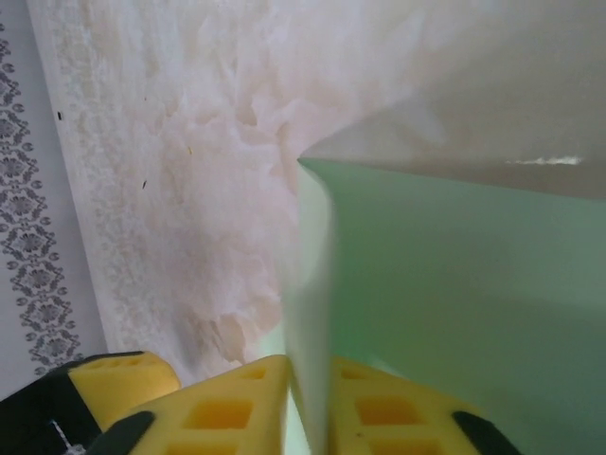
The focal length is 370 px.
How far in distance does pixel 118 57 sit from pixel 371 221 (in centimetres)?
21.7

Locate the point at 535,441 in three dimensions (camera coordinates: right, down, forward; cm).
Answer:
(4.5, 4.0, 7.1)

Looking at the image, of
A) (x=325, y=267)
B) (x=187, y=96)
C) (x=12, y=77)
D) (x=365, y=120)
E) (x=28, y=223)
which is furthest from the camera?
(x=28, y=223)

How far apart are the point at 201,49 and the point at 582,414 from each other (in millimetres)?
158

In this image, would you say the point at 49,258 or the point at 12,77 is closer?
the point at 12,77

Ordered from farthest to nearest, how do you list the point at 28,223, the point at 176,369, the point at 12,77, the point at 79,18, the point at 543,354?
the point at 28,223 → the point at 12,77 → the point at 79,18 → the point at 176,369 → the point at 543,354

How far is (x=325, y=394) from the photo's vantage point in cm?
7.1

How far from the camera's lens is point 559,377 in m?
0.065

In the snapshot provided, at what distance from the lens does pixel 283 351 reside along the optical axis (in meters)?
0.141

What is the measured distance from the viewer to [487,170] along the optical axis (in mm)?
68

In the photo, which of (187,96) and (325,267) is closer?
(325,267)

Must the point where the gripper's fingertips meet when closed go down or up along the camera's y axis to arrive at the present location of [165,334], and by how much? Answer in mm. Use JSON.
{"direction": "down", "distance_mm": 40}

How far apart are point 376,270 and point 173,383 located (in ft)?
0.460

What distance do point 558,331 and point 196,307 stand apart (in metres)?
0.178

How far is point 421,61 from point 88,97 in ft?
1.093

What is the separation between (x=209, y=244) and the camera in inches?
6.89

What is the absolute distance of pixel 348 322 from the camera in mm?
108

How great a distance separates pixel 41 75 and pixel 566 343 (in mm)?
657

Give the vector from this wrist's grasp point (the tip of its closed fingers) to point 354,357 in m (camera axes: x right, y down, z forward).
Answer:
(0.014, 0.002, 0.015)

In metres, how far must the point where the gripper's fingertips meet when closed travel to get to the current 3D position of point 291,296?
0.038

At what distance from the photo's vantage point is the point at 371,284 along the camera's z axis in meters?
0.097

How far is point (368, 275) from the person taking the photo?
0.320 feet

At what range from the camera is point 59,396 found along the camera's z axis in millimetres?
195

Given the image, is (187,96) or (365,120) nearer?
(365,120)

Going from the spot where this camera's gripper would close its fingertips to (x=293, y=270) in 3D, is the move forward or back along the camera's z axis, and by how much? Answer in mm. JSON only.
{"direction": "forward", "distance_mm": 32}

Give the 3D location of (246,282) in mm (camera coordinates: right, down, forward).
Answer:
(-23, 21, 153)

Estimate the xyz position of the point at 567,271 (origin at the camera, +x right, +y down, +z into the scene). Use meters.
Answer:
(0.044, 0.007, 0.061)
